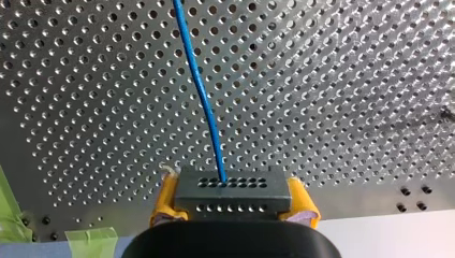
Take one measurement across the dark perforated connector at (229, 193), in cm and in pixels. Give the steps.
Actual size ≈ 4.0 cm
Opposite edges: (175, 193), (289, 193)
Apparent size = 289 - 175 = 114 px
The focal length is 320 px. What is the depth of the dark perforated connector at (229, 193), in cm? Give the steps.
Depth = focal length × actual size / apparent size = 320 × 4.0 / 114 = 11.2 cm
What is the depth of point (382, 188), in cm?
44.9
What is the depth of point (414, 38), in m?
0.349
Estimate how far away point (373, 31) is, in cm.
34.4
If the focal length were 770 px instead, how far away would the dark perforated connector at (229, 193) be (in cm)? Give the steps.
Depth = focal length × actual size / apparent size = 770 × 4.0 / 114 = 27.0 cm
